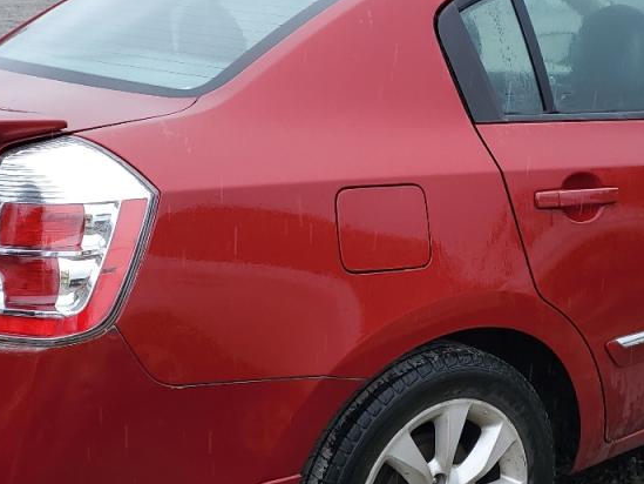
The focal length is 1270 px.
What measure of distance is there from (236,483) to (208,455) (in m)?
0.09

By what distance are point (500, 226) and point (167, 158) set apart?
0.76 m

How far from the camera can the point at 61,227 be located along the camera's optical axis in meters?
2.35

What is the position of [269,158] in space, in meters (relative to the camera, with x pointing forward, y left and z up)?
(2.50, 0.10, 0.16)

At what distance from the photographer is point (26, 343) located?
2.33 meters

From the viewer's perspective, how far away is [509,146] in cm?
281

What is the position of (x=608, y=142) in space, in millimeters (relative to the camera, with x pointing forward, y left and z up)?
(2983, -680, 237)

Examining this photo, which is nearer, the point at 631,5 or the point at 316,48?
the point at 316,48

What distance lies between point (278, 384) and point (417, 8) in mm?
914

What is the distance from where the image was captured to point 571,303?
2.90m

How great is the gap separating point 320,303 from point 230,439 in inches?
12.3

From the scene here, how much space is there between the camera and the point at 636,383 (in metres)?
3.13

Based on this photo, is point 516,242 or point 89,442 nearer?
point 89,442

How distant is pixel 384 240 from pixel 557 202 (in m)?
0.50

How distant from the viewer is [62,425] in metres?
2.33

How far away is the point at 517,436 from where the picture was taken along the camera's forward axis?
9.36 feet

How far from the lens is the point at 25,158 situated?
241 centimetres

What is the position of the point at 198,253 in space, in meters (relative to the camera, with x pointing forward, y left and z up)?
(2.38, 0.22, -0.02)

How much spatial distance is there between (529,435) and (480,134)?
70 cm

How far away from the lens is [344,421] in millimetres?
2591

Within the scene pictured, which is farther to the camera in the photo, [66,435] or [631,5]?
[631,5]
